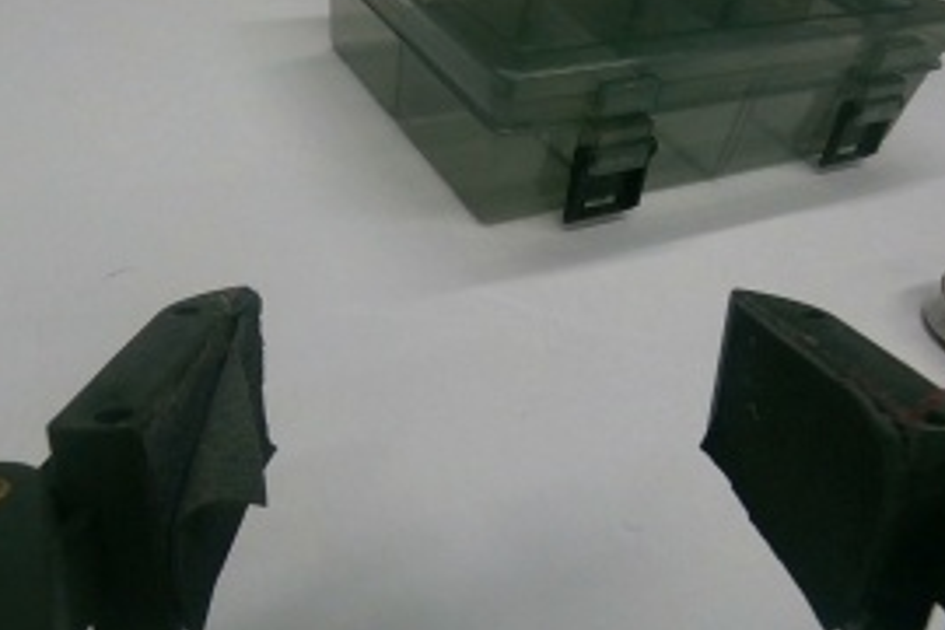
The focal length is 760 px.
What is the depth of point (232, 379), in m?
0.10
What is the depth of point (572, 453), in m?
0.18
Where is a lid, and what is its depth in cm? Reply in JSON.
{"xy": [551, 22], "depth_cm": 24.2}
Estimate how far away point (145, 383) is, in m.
0.08
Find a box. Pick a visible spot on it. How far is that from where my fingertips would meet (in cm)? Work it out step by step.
Where the fingertips would meet: at (485, 360), depth ≈ 10.8 cm
Box: at (582, 85), depth ≈ 20.7 cm
Forward = object depth − fingertip depth = 20.7 − 10.8 = 9.9 cm
Right of the fingertips ≈ 3.1 cm
Down from the fingertips ≈ -7.9 cm
Total distance = √(forward² + right² + down²) = √(9.9² + 3.1² + (-7.9)²) = 13.0 cm
